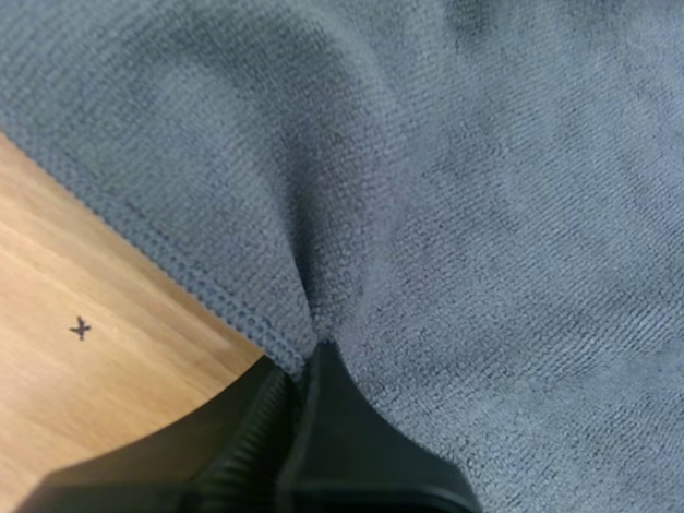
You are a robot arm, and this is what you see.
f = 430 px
**Question:** whether the towel at (486, 213) is farther from the viewer than the point at (86, 221)
Return a boolean.
**Answer:** True

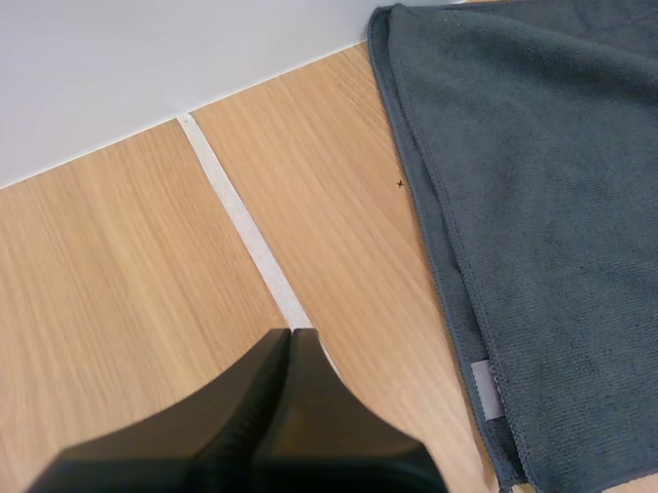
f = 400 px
**Question:** whether the point at (302, 366) is farther from the viewer than the small white label at (485, 387)
Return a boolean.
**Answer:** False

